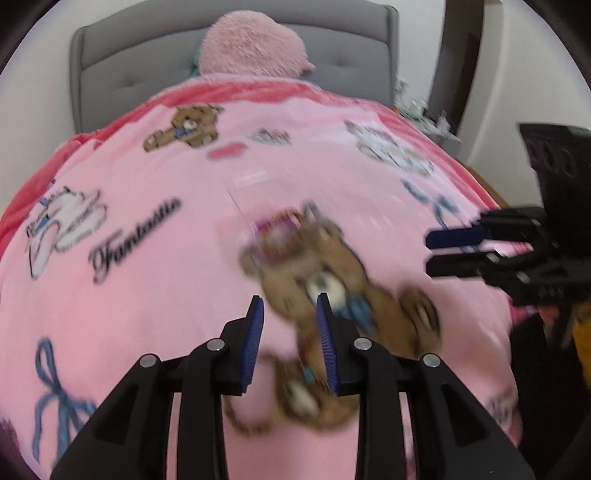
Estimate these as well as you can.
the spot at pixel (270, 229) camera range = 0.286 metres.
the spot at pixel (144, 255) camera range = 0.235 metres.
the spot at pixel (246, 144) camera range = 0.416 metres.
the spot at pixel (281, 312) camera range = 0.215 metres.
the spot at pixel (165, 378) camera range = 0.062 metres.
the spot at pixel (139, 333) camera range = 0.178 metres.
